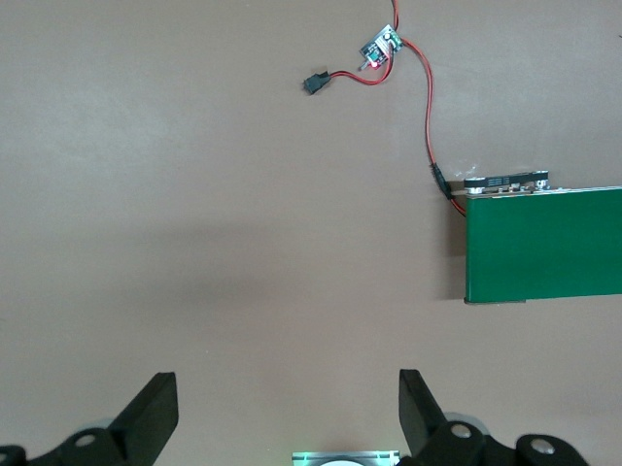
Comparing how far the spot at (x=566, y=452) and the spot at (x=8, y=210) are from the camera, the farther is the spot at (x=8, y=210).
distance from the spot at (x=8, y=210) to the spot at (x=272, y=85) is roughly 473 millimetres
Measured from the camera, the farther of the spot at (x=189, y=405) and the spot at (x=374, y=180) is the spot at (x=189, y=405).
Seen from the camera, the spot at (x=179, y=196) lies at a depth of 587 millimetres.
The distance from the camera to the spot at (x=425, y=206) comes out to 573 millimetres.
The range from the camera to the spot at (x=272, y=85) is 544 millimetres.
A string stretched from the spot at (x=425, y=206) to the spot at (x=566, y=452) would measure 502 millimetres.
